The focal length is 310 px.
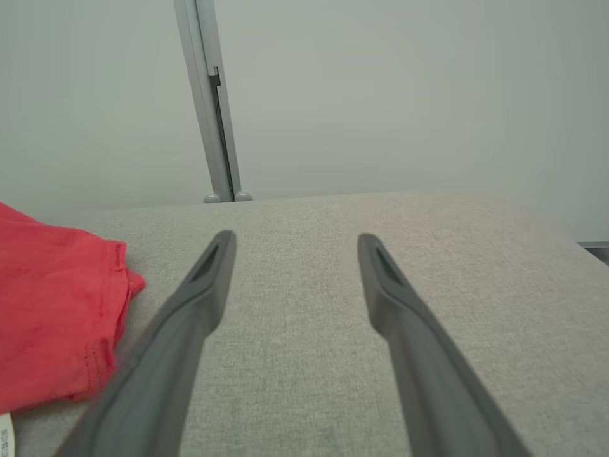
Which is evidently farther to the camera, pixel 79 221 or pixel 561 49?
pixel 561 49

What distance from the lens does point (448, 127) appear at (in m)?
0.628

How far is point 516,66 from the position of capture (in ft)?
1.861

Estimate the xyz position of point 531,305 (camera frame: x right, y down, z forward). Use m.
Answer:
(0.173, 0.058, 0.232)

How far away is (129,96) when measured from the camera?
578 millimetres

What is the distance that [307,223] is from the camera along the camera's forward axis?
0.341 meters

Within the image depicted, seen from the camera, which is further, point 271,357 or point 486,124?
point 486,124

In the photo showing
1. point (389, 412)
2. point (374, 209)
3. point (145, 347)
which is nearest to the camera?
point (145, 347)

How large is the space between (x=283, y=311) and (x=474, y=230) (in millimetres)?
224

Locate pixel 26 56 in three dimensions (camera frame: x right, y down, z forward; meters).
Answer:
(-0.508, -0.313, 0.533)

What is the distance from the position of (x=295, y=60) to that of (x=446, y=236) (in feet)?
1.409

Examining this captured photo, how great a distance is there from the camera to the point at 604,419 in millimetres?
163

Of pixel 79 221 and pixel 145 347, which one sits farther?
pixel 79 221

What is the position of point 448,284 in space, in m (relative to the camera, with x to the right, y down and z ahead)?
(0.117, 0.045, 0.252)

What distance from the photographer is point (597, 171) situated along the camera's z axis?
673 mm

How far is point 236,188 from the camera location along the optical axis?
691 millimetres

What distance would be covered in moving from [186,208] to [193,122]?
0.290 meters

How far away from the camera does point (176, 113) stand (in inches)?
23.60

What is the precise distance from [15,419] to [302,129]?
0.577 m

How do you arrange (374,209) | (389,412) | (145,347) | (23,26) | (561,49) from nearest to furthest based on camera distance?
(145,347)
(389,412)
(374,209)
(23,26)
(561,49)

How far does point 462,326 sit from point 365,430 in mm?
103

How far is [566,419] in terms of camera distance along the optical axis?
0.536ft

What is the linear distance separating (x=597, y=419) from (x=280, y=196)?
608 millimetres
